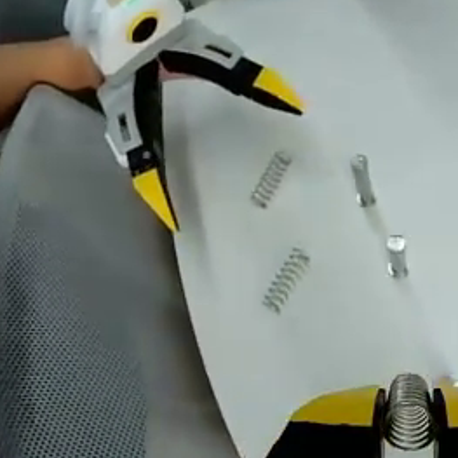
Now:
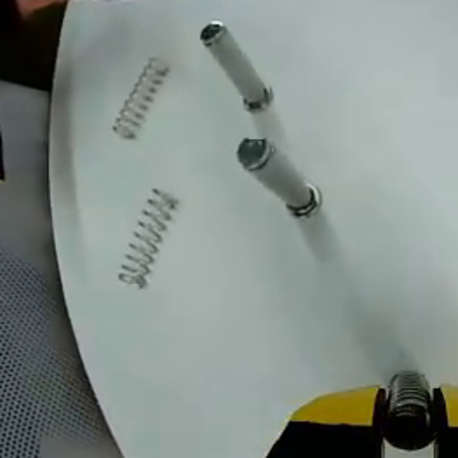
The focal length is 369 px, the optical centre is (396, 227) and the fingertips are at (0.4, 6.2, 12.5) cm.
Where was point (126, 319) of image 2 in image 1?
[262, 335]
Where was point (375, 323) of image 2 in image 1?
[439, 357]
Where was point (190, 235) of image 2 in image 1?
[318, 285]
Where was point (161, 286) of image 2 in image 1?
[296, 314]
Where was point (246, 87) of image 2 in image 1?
[365, 193]
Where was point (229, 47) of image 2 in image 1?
[367, 173]
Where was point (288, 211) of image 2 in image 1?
[389, 273]
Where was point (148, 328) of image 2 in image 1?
[283, 342]
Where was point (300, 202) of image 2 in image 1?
[398, 266]
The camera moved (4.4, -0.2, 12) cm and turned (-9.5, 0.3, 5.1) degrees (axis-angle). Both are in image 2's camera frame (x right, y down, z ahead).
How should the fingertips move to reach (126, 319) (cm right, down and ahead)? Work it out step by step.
Match in image 1: (262, 335)
Lens distortion: too large to triangulate
Depth by eye ≈ 15.7 cm
Right of the camera ≈ -14.8 cm
Down from the camera ≈ 5.0 cm
Offset = (right, down, depth) − fingertips = (-14.8, 5.0, 15.7) − (0.4, 6.2, 12.5) = (-15.2, -1.2, 3.2) cm
If I closed now, would that point be between the fingertips? no
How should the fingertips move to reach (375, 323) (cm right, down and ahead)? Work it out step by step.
Match in image 1: (439, 357)
Lens distortion: small
With the camera's turn undone = (439, 357) rotated by (9.5, -0.3, -5.1) degrees = (444, 287)
Parallax in x = 444 − 375 = 69 px
Pixels from centre = 444 − 396 = 48 px
Depth = (focal length × move right − pixels from centre × move ahead) / parallax = (369 × 4.4 − 48 × 12) / 69 = (1623.6 − 576) / 69 = 1047.6 / 69 = 15.2 cm
Right of the camera = (x − centre x) × depth / focal length = (375 − 396) × 15.2 / 369 = -0.9 cm
Down from the camera = (y − centre y) × depth / focal length = (323 − 227) × 15.2 / 369 = 4.0 cm
Offset = (right, down, depth) − fingertips = (-0.9, 4.0, 15.2) − (0.4, 6.2, 12.5) = (-1.3, -2.2, 2.7) cm
If I closed now, would that point be between the fingertips? no
